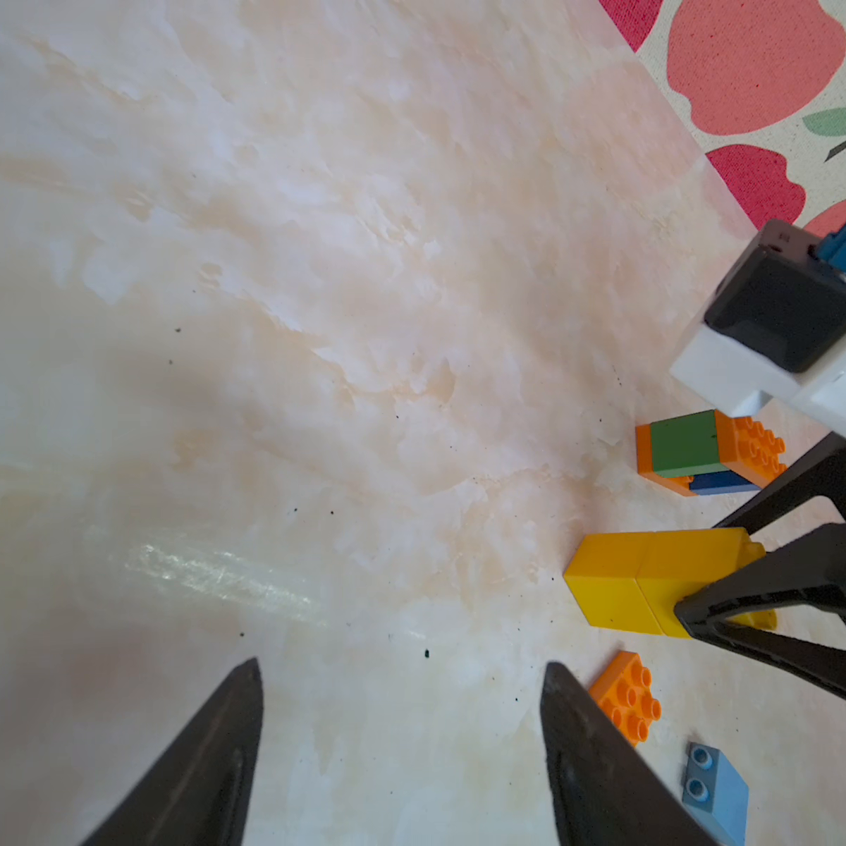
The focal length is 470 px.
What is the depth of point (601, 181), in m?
0.366
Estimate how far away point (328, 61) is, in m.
0.219
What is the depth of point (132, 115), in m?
0.160
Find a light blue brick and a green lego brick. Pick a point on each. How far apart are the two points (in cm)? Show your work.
Light blue brick: at (714, 785), depth ≈ 25.5 cm
Green lego brick: at (686, 453), depth ≈ 28.6 cm
Offset in the image plane ≈ 16.6 cm
Depth offset = 28.6 − 25.5 = 3.1 cm
Distance = √(offset in the image plane² + depth offset²) = √(16.6² + 3.1²) = 16.9 cm
